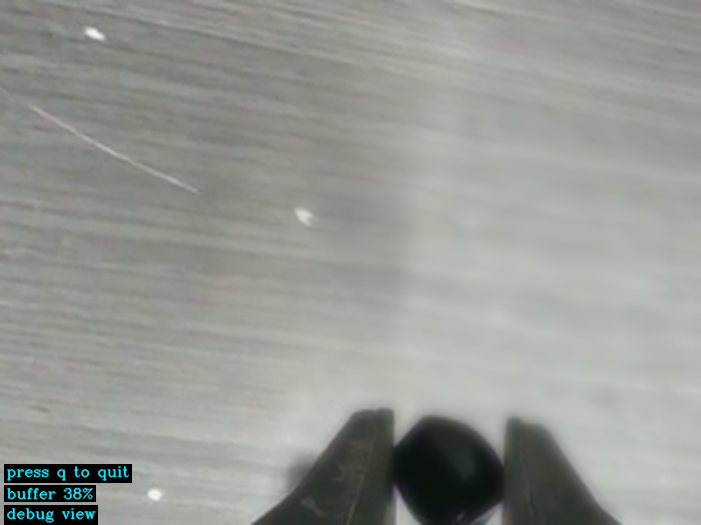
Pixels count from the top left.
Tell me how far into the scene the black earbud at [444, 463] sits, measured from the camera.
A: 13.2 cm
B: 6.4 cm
A
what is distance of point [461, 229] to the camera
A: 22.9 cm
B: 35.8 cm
A
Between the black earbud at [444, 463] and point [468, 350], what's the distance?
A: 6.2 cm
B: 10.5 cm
B
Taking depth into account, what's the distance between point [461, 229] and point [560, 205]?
2.3 cm
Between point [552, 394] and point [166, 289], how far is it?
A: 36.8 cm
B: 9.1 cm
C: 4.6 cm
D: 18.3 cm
B
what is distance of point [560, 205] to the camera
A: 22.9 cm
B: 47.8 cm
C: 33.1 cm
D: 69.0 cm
A
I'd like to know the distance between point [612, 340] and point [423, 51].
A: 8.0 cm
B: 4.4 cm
A
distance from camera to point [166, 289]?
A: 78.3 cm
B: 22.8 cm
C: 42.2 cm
B
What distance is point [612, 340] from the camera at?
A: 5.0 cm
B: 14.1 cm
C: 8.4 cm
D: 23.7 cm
D
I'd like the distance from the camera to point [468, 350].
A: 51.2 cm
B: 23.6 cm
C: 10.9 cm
B
